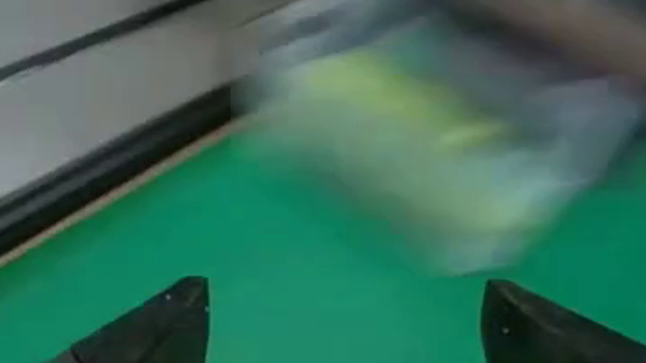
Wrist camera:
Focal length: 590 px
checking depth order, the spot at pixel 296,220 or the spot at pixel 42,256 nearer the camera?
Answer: the spot at pixel 42,256
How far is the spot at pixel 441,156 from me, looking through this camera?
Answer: 34.0 cm
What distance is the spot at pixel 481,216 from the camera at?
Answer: 34.1 cm
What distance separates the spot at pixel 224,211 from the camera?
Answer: 33.5 cm
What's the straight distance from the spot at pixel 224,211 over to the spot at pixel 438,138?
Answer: 13.0 cm
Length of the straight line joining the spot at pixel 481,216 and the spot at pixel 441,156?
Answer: 4.1 cm
